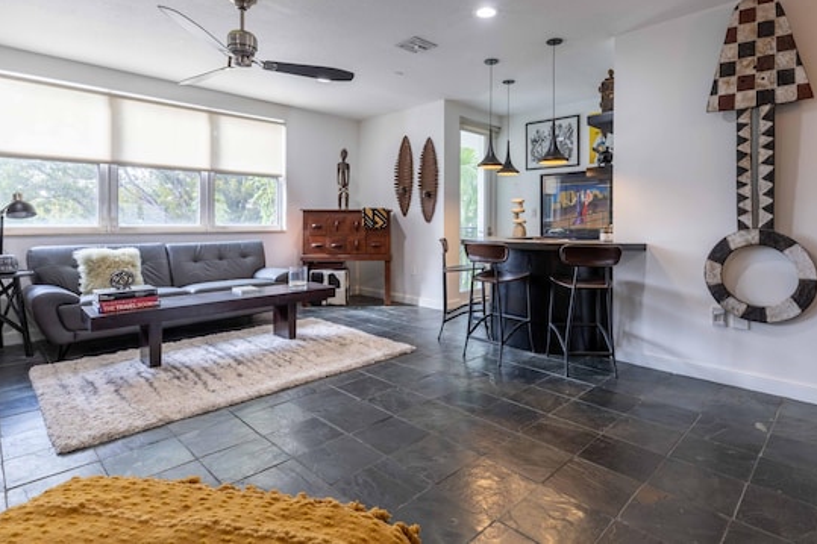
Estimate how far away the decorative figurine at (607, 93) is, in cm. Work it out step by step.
Edge pixels: (607, 69), (607, 112)
Physical span ≈ 38.3 cm
Span in the image = 112 - 69 = 43 px
Focal length ≈ 440 px
Depth = focal length * physical span / span in the image = 440 * 38.3 / 43 = 391.9 cm
